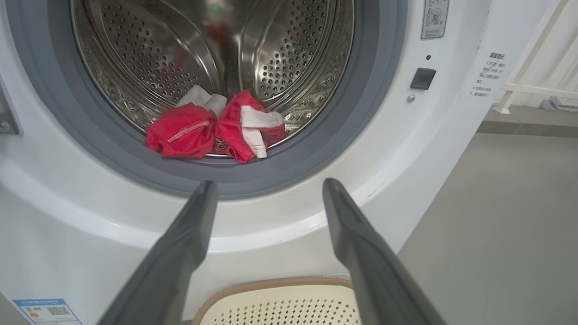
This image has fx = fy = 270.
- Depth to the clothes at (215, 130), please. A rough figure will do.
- 0.38 m
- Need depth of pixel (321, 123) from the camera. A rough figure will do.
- 0.34 m
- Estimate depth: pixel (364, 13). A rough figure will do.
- 0.25 m
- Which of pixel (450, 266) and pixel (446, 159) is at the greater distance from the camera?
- Pixel (450, 266)
